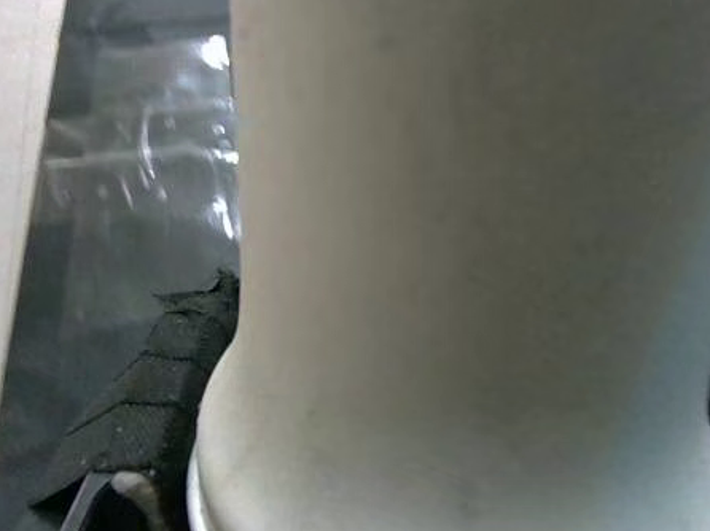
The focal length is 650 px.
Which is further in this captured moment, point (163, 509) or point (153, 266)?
point (153, 266)

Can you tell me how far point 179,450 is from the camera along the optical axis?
0.064m

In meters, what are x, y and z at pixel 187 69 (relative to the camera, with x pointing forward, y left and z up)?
(0.264, 0.071, 0.083)

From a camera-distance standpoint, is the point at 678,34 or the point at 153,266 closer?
the point at 678,34

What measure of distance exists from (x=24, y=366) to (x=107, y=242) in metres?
0.047

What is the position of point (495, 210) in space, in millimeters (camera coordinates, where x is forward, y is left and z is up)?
(46, -10, 4)

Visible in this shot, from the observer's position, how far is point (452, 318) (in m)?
0.051

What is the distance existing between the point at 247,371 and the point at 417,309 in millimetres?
20

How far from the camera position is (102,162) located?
0.230m

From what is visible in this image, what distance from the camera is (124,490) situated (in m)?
0.060

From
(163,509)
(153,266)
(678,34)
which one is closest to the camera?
(678,34)

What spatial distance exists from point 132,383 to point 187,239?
0.459 feet

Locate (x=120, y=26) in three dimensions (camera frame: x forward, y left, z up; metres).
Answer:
(0.286, 0.108, 0.109)

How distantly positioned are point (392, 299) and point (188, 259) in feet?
0.520

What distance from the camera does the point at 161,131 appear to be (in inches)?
9.43

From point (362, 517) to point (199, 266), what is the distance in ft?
0.502

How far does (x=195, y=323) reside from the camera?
0.080m

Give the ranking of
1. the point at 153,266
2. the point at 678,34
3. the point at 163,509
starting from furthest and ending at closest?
1. the point at 153,266
2. the point at 163,509
3. the point at 678,34

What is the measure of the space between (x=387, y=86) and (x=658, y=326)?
0.031 meters

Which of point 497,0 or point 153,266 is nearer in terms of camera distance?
point 497,0

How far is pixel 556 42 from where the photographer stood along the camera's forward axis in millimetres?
40

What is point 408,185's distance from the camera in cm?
4.7

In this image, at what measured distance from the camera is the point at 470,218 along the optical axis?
0.047 meters
